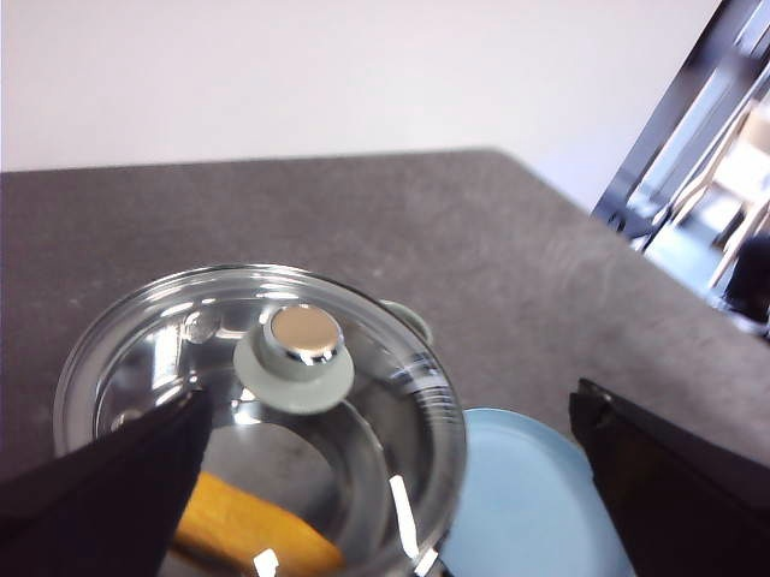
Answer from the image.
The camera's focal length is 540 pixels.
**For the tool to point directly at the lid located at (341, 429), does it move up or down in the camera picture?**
down

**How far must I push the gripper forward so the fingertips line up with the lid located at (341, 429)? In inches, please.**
10.5 in

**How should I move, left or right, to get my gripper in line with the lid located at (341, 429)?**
left

